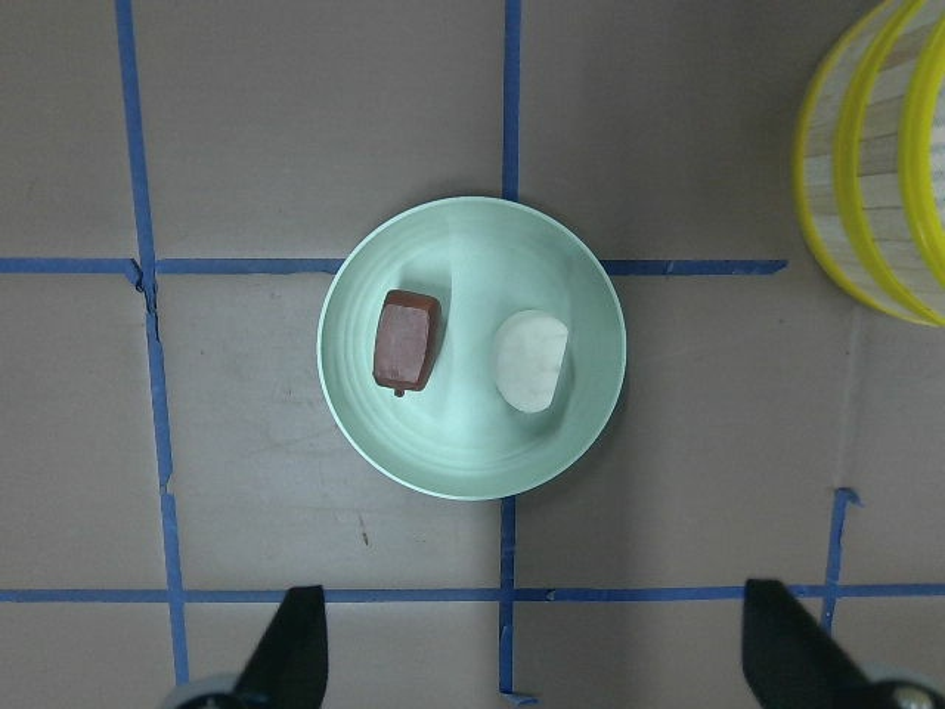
### Gripper-to-pale green plate at (x=496, y=259) alignment offset, please.
A. left by 1 mm, up by 88 mm
B. left by 1 mm, down by 88 mm
A

